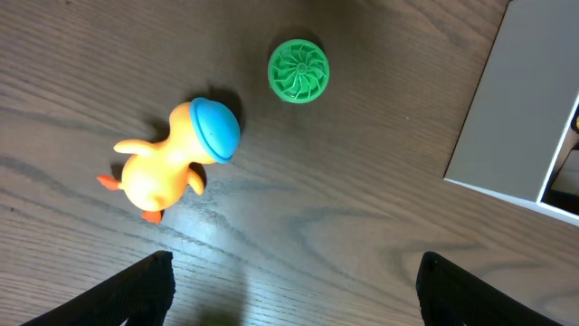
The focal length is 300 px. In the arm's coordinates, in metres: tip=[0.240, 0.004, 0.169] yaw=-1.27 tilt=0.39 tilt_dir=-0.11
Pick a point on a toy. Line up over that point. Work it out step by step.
Toy: at (202, 141)
Spot straight below the gripper: (258, 180)
Gap right in the picture ~ -0.043 m
Gap up in the picture ~ 0.037 m
Picture right, in the arm's axes = (cos(yaw), sin(yaw)) = (cos(-1.27), sin(-1.27)) = (0.296, -0.955)
Picture up, in the arm's axes = (-sin(yaw), cos(yaw)) = (0.955, 0.296)
Move = gap right * picture right + gap up * picture up = -0.043 * (0.296, -0.955) + 0.037 * (0.955, 0.296) = (0.023, 0.052) m
Target = tip + move = (0.240, 0.004) + (0.023, 0.052) = (0.263, 0.056) m
Length of the move = sqrt(0.023**2 + 0.052**2) = 0.057 m
Lined up to begin with (within 0.02 m)? 0.057 >= 0.02, so no
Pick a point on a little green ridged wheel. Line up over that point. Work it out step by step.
Little green ridged wheel: at (298, 67)
Spot straight below the gripper: (258, 180)
Gap right in the picture ~ 0.032 m
Gap up in the picture ~ 0.097 m
Picture right, in the arm's axes = (cos(yaw), sin(yaw)) = (cos(-1.27), sin(-1.27)) = (0.296, -0.955)
Picture up, in the arm's axes = (-sin(yaw), cos(yaw)) = (0.955, 0.296)
Move = gap right * picture right + gap up * picture up = 0.032 * (0.296, -0.955) + 0.097 * (0.955, 0.296) = (0.102, -0.002) m
Target = tip + move = (0.240, 0.004) + (0.102, -0.002) = (0.342, 0.002) m
Length of the move = sqrt(0.102**2 + (-0.002)**2) = 0.102 m
Lined up to begin with (within 0.02 m)? 0.102 >= 0.02, so no
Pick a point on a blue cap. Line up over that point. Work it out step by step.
Blue cap: at (213, 120)
Spot straight below the gripper: (258, 180)
Gap right in the picture ~ -0.035 m
Gap up in the picture ~ 0.053 m
Picture right, in the arm's axes = (cos(yaw), sin(yaw)) = (cos(-1.27), sin(-1.27)) = (0.296, -0.955)
Picture up, in the arm's axes = (-sin(yaw), cos(yaw)) = (0.955, 0.296)
Move = gap right * picture right + gap up * picture up = -0.035 * (0.296, -0.955) + 0.053 * (0.955, 0.296) = (0.040, 0.049) m
Target = tip + move = (0.240, 0.004) + (0.040, 0.049) = (0.280, 0.053) m
Length of the move = sqrt(0.040**2 + 0.049**2) = 0.063 m
Lined up to begin with (within 0.02 m)? 0.063 >= 0.02, so no
